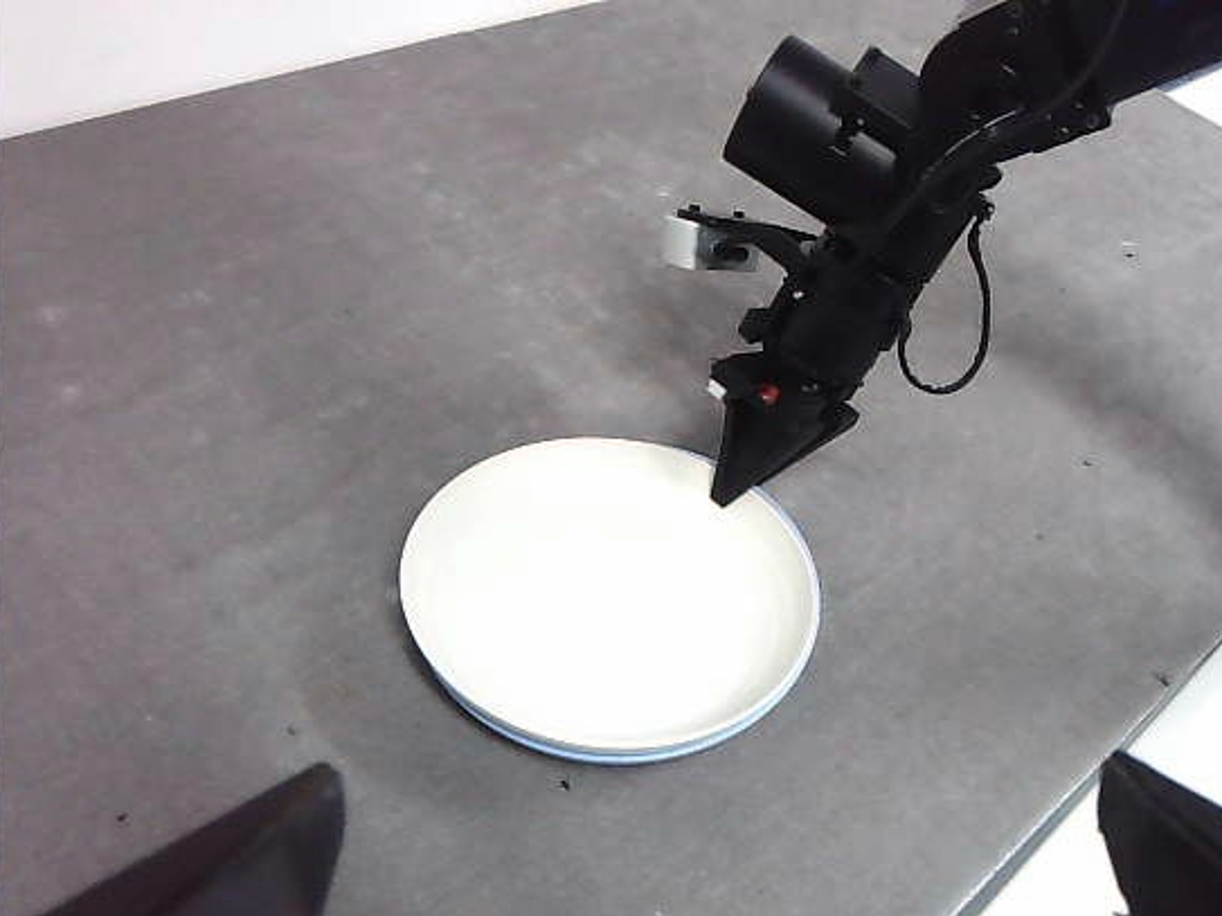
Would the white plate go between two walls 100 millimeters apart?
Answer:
No
